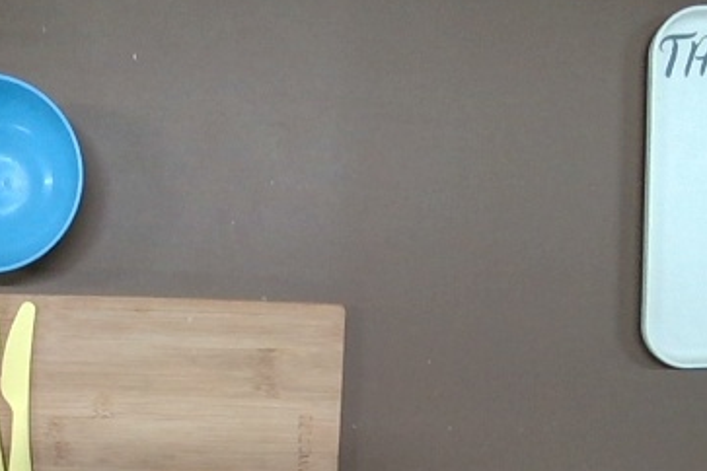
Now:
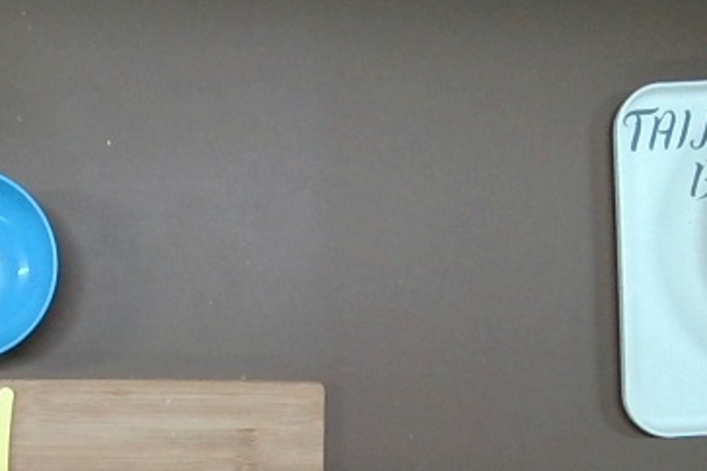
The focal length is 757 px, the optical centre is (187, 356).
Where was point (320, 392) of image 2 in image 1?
[341, 314]
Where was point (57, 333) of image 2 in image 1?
[80, 249]
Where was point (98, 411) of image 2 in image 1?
[119, 328]
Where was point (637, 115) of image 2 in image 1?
[674, 40]
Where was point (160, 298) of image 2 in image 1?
[184, 217]
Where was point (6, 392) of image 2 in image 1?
[28, 306]
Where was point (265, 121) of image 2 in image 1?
[295, 38]
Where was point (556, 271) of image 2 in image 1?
[582, 199]
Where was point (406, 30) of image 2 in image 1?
out of view
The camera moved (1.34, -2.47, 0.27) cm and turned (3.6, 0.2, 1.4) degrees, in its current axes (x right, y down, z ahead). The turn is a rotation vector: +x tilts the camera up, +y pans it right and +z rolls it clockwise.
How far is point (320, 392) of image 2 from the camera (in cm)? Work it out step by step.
Same point in image 1: (341, 314)
Lens distortion: small
With the camera's turn undone = (341, 314) rotated by (-3.6, -0.2, -1.4) degrees = (338, 358)
Disparity in y = 358 − 392 = -34 px
Pixels from centre = 358 − 356 = 2 px
Depth = (focal length × move down − pixels from centre × move ahead) ÷ disparity = (757 × (-2.47) − 2 × 0.27) ÷ (-34) = (-1869.79 − 0.54) ÷ (-34) = -1870.33 ÷ (-34) = 55.0 cm
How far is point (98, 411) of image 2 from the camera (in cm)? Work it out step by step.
Same point in image 1: (119, 328)
Lens distortion: small
With the camera's turn undone = (119, 328) rotated by (-3.6, -0.2, -1.4) degrees = (116, 377)
Disparity in y = 377 − 411 = -34 px
Pixels from centre = 377 − 356 = 21 px
Depth = (focal length × move down − pixels from centre × move ahead) ÷ disparity = (757 × (-2.47) − 21 × 0.27) ÷ (-34) = (-1869.79 − 5.67) ÷ (-34) = -1875.46 ÷ (-34) = 55.2 cm
